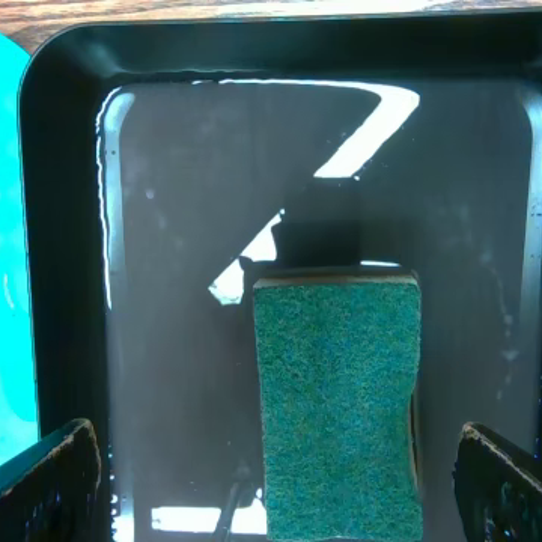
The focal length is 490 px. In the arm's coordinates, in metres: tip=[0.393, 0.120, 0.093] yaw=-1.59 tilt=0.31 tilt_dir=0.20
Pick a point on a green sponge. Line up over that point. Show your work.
Green sponge: at (336, 322)
Spot straight below the gripper: (288, 348)
Error right in the picture ~ 0.015 m
Error up in the picture ~ 0.008 m
Picture right, in the arm's axes = (cos(yaw), sin(yaw)) = (cos(-1.59), sin(-1.59)) = (-0.019, -1.000)
Picture up, in the arm's axes = (-sin(yaw), cos(yaw)) = (1.000, -0.019)
Move = error right * picture right + error up * picture up = 0.015 * (-0.019, -1.000) + 0.008 * (1.000, -0.019) = (0.008, -0.015) m
Target = tip + move = (0.393, 0.120) + (0.008, -0.015) = (0.401, 0.105) m
Distance to move = sqrt(0.008**2 + (-0.015)**2) = 0.017 m
Lined up before the move (within 0.02 m)? 0.017 < 0.02, so yes
